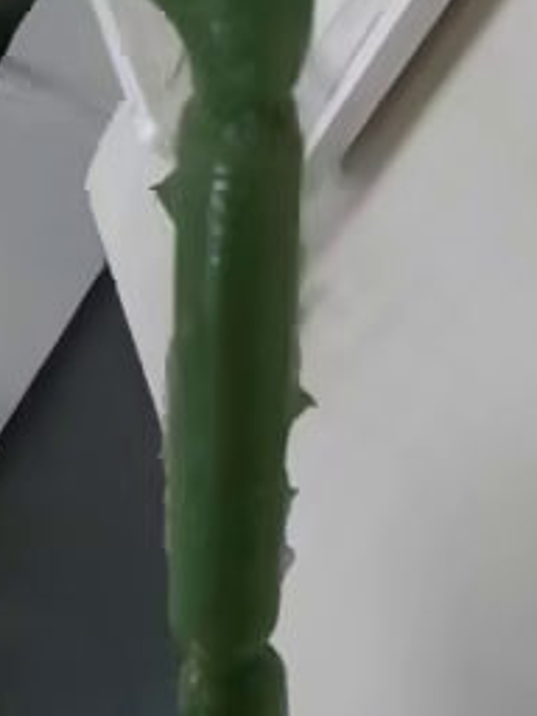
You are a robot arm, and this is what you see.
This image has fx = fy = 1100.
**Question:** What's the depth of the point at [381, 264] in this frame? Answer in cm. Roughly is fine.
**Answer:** about 61 cm

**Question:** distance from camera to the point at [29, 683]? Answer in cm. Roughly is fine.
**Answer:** about 267 cm

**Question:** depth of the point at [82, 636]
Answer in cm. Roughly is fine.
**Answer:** about 251 cm

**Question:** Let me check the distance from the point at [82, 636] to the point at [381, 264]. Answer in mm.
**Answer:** about 2076 mm

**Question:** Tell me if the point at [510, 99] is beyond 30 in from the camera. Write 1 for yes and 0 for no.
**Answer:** 0

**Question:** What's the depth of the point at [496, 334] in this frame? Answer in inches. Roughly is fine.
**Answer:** about 20 in

